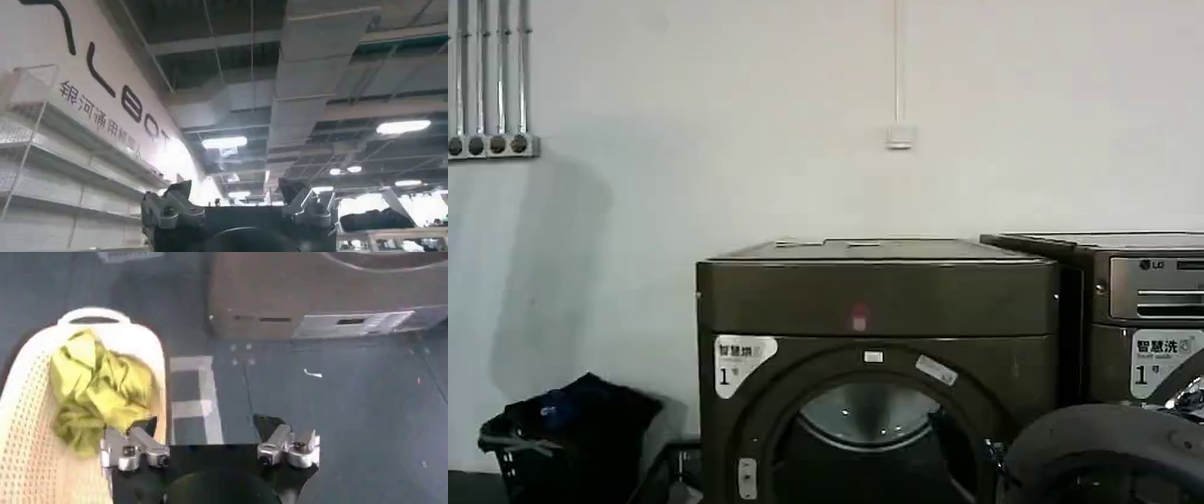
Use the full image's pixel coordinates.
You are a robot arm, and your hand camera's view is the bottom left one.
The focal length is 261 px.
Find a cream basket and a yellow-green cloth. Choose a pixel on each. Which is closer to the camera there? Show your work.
Cream basket: at (15, 442), depth ≈ 44.3 cm
Yellow-green cloth: at (97, 391), depth ≈ 53.6 cm
Compare the depths: 44.3 < 53.6
Closer: cream basket
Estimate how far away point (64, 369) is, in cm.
51.6
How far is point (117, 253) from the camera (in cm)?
81.2
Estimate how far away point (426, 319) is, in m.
0.700
